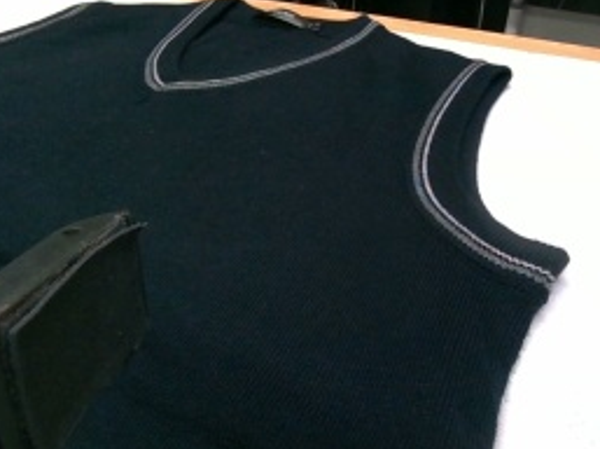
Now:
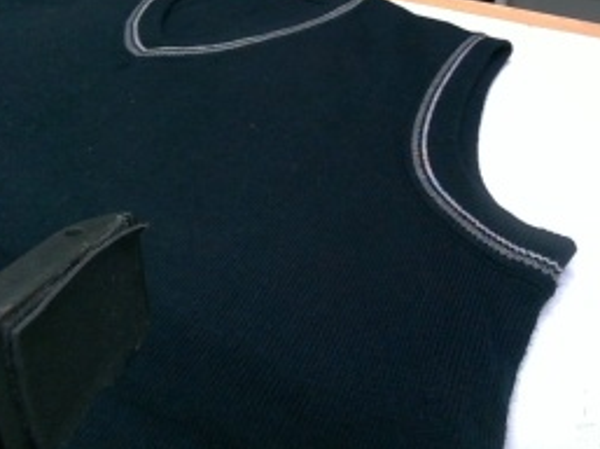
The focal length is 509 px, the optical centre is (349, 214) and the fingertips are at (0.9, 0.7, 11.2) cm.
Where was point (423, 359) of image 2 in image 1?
[417, 361]
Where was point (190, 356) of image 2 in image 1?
[200, 361]
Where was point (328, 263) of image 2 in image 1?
[330, 274]
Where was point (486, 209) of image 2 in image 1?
[483, 223]
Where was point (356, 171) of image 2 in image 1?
[358, 191]
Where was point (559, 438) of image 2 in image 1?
[549, 435]
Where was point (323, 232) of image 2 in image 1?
[326, 247]
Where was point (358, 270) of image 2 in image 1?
[358, 280]
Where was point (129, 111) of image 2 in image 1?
[148, 140]
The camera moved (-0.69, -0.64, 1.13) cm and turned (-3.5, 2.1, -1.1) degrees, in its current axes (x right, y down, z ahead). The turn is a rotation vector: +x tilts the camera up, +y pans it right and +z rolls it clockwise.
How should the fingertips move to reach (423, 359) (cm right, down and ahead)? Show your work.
Same point in image 1: (417, 361)
Lens distortion: small
Without the rotation = (417, 361) rotated by (3.5, -2.1, 1.1) degrees = (395, 328)
Parallax in y = 328 - 359 = -31 px
Pixels from centre = 328 - 214 = 114 px
Depth = (focal length × move down - pixels from centre × move ahead) / parallax = (509 × (-0.64) - 114 × 1.13) / (-31) = (-325.76 - 128.82) / (-31) = -454.58 / (-31) = 14.7 cm
Right of the camera = (x - centre x) × depth / focal length = (423 - 349) × 14.7 / 509 = 2.1 cm
Down from the camera = (y - centre y) × depth / focal length = (359 - 214) × 14.7 / 509 = 4.2 cm
From the fingertips = (right, down, depth) - fingertips = (2.1, 4.2, 14.7) - (0.9, 0.7, 11.2) = (1.2, 3.5, 3.5) cm
Would the fingertips close on that exact spot? no
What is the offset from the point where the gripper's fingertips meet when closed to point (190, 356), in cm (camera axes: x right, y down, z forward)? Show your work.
Same point in image 1: (200, 361)
Lens distortion: small
Without the rotation = (200, 361) rotated by (3.5, -2.1, 1.1) degrees = (179, 326)
Parallax in y = 326 - 356 = -30 px
Pixels from centre = 326 - 214 = 112 px
Depth = (focal length × move down - pixels from centre × move ahead) / parallax = (509 × (-0.64) - 112 × 1.13) / (-30) = (-325.76 - 126.56) / (-30) = -452.32 / (-30) = 15.1 cm
Right of the camera = (x - centre x) × depth / focal length = (190 - 349) × 15.1 / 509 = -4.7 cm
Down from the camera = (y - centre y) × depth / focal length = (356 - 214) × 15.1 / 509 = 4.2 cm
From the fingertips = (right, down, depth) - fingertips = (-4.7, 4.2, 15.1) - (0.9, 0.7, 11.2) = (-5.6, 3.5, 3.9) cm
Would the fingertips close on that exact spot? no
